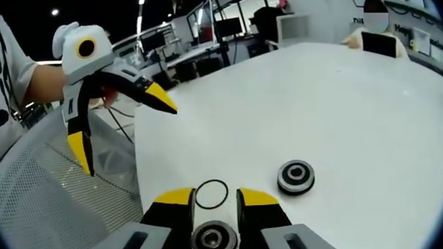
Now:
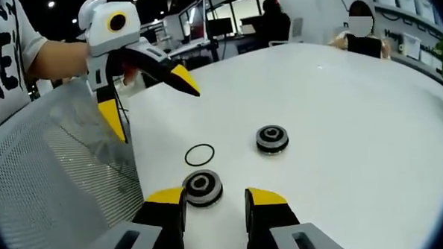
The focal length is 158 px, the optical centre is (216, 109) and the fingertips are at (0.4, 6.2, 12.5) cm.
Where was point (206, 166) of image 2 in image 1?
[218, 212]
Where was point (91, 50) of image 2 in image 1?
[67, 78]
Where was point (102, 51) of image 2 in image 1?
[76, 78]
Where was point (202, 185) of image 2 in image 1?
[213, 242]
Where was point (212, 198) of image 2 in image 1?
out of view
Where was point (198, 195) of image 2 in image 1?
out of view
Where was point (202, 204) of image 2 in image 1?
out of view
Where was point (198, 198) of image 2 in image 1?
out of view
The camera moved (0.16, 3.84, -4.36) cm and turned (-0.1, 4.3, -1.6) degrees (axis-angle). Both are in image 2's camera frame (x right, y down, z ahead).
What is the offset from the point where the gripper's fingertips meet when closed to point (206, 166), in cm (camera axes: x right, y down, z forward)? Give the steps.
In image 1: (218, 212)
Lens distortion: too large to triangulate
Depth by eye ≈ 19.2 cm
Right of the camera ≈ -1.3 cm
Down from the camera ≈ 7.2 cm
Offset = (right, down, depth) - fingertips = (-1.3, 7.2, 19.2) - (0.4, 6.2, 12.5) = (-1.7, 1.0, 6.7) cm
Would the fingertips close on that exact spot? no
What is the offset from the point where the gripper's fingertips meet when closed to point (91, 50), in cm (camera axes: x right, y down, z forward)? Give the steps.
In image 1: (67, 78)
Lens distortion: too large to triangulate
Depth by eye ≈ 14.1 cm
Right of the camera ≈ -15.7 cm
Down from the camera ≈ -7.5 cm
Offset = (right, down, depth) - fingertips = (-15.7, -7.5, 14.1) - (0.4, 6.2, 12.5) = (-16.1, -13.7, 1.6) cm
Would the fingertips close on that exact spot? no
